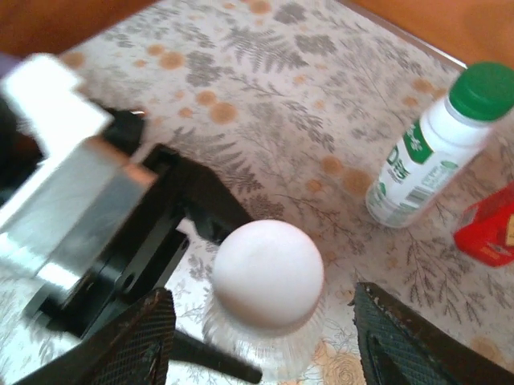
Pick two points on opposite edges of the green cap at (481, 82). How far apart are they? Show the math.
True span ≈ 4.0 cm
Edges: (481, 62), (481, 120)
Span in the image = 120 - 62 = 58 px
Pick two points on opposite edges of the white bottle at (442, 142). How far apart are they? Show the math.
True span ≈ 5.0 cm
Edges: (418, 120), (465, 164)
Span in the image = √((465 - 418)² + (164 - 120)²) = 64 px
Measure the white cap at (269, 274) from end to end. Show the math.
True span ≈ 3.7 cm
Edges: (212, 274), (323, 274)
Span in the image = 323 - 212 = 111 px
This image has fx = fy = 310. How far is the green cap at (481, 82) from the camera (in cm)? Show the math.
Distance from the camera = focal length × true span / span in the image = 310 × 4.0 / 58 = 21.4 cm
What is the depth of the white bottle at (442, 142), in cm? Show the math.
Distance from the camera = focal length × true span / span in the image = 310 × 5.0 / 64 = 24.2 cm
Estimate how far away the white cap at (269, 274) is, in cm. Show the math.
Distance from the camera = focal length × true span / span in the image = 310 × 3.7 / 111 = 10.3 cm
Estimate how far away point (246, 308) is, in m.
0.097
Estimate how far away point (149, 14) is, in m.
0.571
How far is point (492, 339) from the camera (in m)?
0.314
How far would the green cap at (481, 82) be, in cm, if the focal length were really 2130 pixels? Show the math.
Distance from the camera = focal length × true span / span in the image = 2130 × 4.0 / 58 = 146.9 cm
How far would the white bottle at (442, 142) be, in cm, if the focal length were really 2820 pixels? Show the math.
Distance from the camera = focal length × true span / span in the image = 2820 × 5.0 / 64 = 220.3 cm
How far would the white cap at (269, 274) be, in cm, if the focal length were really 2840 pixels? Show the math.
Distance from the camera = focal length × true span / span in the image = 2840 × 3.7 / 111 = 94.7 cm
